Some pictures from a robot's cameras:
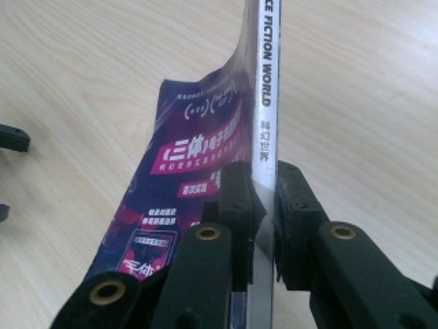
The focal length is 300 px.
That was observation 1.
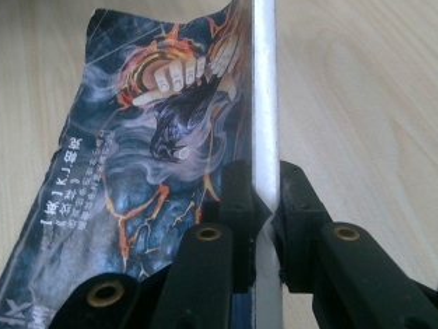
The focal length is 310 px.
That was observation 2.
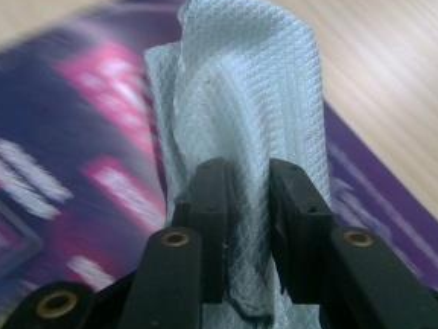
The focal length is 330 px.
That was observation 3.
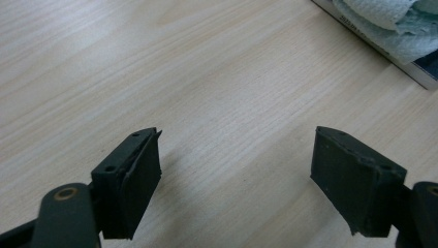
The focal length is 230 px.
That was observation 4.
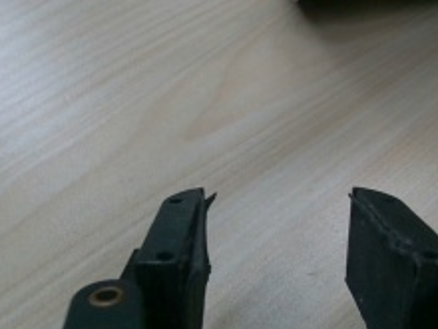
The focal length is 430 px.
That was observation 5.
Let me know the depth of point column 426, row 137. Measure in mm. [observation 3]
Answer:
The range from the camera to point column 426, row 137 is 159 mm.
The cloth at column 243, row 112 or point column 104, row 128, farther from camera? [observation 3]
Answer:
Of the cloth at column 243, row 112 and point column 104, row 128, the more remote from the camera is point column 104, row 128.
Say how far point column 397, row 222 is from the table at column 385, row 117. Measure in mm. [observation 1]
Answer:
From point column 397, row 222 to the table at column 385, row 117 it is 86 mm.
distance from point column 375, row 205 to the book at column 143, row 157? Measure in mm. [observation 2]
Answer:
From point column 375, row 205 to the book at column 143, row 157 it is 138 mm.
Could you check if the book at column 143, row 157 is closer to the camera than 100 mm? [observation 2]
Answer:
No
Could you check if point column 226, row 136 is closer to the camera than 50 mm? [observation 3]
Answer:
No
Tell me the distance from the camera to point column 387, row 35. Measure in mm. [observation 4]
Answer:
The distance from the camera to point column 387, row 35 comes out to 128 mm.
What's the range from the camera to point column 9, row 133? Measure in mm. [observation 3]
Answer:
Point column 9, row 133 appears at a camera distance of 115 mm.
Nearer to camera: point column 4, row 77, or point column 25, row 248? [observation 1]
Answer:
Looking at point column 4, row 77 and point column 25, row 248, the camera sits closer to point column 25, row 248.
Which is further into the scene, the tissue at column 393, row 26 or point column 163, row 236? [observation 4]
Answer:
Seen from the camera, of the tissue at column 393, row 26 and point column 163, row 236 the further one is the tissue at column 393, row 26.
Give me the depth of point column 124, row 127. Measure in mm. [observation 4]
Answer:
Point column 124, row 127 has a depth from the camera of 120 mm.
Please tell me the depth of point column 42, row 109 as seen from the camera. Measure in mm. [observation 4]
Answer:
The photo places point column 42, row 109 at a depth of 125 mm.
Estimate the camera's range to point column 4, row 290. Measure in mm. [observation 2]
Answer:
The camera sees point column 4, row 290 at a depth of 176 mm.
